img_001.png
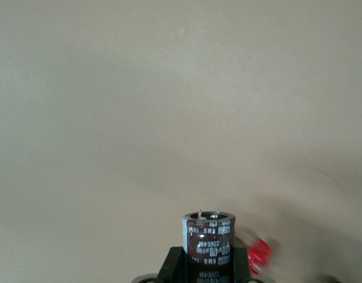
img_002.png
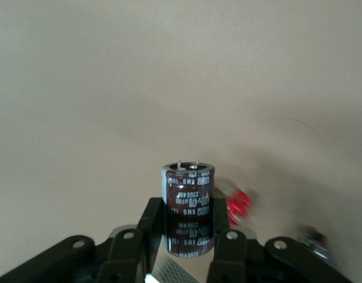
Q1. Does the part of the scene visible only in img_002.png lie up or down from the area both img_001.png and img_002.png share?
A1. down

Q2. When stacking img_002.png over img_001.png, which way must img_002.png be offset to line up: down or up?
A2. down

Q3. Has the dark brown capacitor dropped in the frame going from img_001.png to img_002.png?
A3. no

